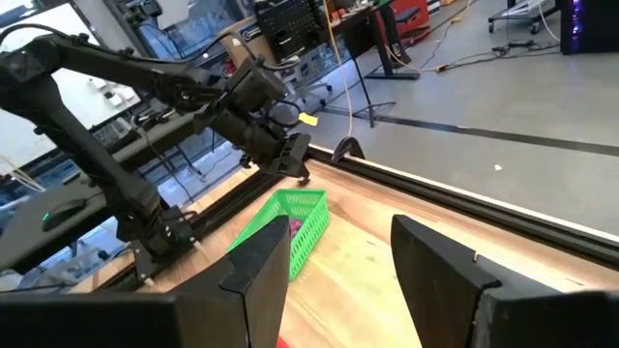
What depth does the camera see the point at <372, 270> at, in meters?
0.42 metres
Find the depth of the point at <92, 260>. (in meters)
2.59 metres
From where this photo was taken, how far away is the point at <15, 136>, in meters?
2.37 metres
